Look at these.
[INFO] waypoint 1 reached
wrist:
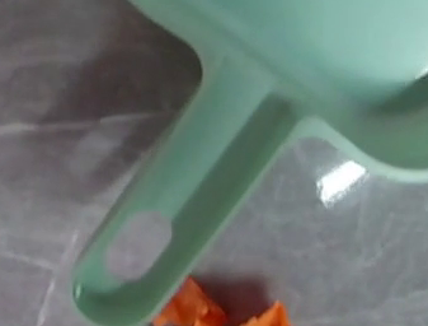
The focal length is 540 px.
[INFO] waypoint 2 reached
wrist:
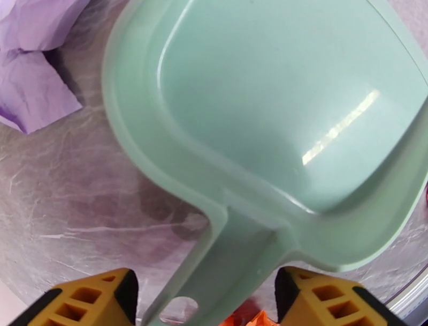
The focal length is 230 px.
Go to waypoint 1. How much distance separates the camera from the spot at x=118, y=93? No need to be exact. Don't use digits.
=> seventeen centimetres
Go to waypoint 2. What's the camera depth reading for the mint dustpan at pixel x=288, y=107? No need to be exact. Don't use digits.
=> eight centimetres
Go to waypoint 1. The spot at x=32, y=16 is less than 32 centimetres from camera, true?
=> yes
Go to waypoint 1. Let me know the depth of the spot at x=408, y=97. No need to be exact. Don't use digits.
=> seventeen centimetres
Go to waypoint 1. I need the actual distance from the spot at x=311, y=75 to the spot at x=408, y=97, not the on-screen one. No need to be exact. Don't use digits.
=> three centimetres
